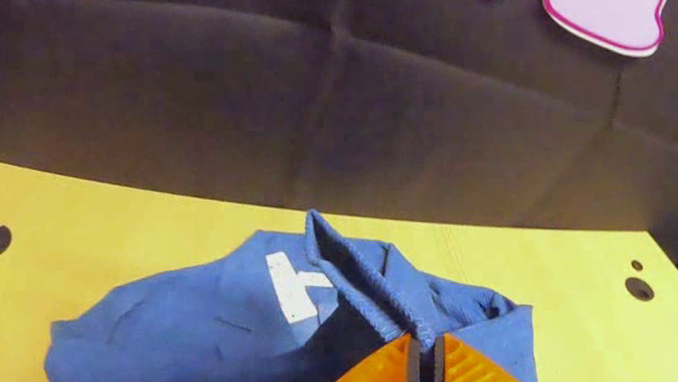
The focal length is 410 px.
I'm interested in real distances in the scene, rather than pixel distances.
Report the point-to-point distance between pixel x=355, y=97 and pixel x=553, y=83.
Pixel x=553, y=83 lies at a distance from pixel x=355, y=97 of about 17.6 cm.
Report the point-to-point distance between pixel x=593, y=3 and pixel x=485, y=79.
Pixel x=485, y=79 lies at a distance from pixel x=593, y=3 of about 12.3 cm.
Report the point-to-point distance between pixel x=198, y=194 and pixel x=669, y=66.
Pixel x=669, y=66 lies at a distance from pixel x=198, y=194 of about 53.1 cm.
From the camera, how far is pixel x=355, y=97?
The range from the camera to pixel x=355, y=97 is 34.0 cm.
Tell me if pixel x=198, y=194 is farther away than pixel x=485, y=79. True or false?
True.
